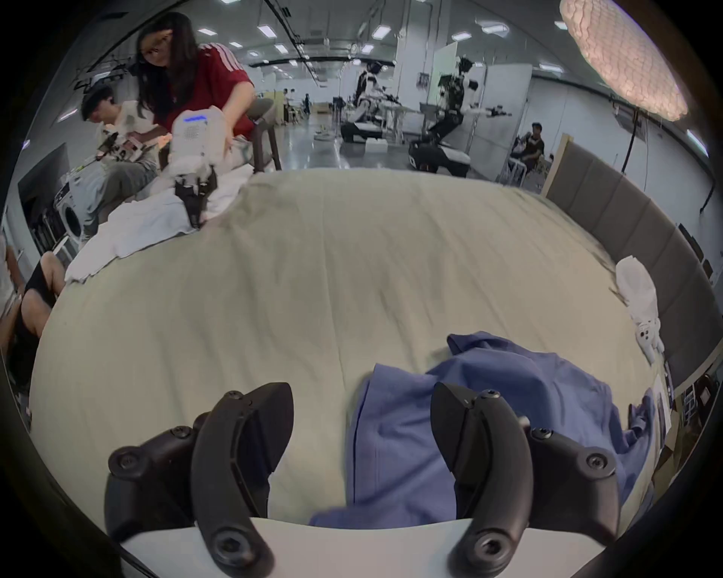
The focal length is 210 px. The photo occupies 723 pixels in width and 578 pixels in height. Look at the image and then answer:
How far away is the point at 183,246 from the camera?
0.300m

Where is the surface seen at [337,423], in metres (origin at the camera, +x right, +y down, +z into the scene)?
(-0.020, 0.113, 0.158)

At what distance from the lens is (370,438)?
0.148 meters

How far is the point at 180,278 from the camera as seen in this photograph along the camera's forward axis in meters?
0.249

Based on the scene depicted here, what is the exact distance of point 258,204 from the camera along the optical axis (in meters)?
0.406

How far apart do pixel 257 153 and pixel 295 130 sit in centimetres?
482.2

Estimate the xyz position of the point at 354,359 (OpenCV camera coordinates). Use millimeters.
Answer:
(-7, 68, 200)

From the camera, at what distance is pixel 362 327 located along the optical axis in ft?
0.740

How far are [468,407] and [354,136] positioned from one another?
378.4cm

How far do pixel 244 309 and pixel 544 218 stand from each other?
871 mm

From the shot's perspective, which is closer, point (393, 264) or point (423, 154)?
point (393, 264)

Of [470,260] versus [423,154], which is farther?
[423,154]

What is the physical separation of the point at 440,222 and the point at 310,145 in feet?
11.697

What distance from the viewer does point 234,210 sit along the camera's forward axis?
38.8 centimetres

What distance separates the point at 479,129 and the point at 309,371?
11.334ft

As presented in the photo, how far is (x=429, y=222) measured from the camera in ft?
1.287

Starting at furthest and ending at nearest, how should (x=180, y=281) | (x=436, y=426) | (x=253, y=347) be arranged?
(x=180, y=281), (x=253, y=347), (x=436, y=426)

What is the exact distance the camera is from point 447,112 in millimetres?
1638

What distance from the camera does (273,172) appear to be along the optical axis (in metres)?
0.551

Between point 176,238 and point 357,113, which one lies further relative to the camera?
point 357,113

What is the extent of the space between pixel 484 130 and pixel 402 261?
315.8cm

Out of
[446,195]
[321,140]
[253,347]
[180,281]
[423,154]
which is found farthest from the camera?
[321,140]

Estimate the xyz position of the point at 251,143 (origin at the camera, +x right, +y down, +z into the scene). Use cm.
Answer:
(-45.9, -60.7, 67.3)
